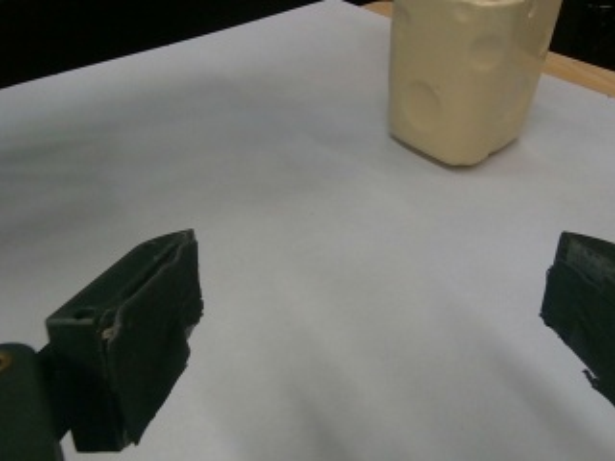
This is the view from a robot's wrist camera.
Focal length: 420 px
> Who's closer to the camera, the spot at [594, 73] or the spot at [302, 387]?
spot at [302, 387]
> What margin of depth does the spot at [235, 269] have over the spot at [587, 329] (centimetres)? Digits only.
16.4
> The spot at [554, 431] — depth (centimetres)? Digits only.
16.1
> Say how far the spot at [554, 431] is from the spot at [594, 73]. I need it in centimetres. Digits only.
39.9
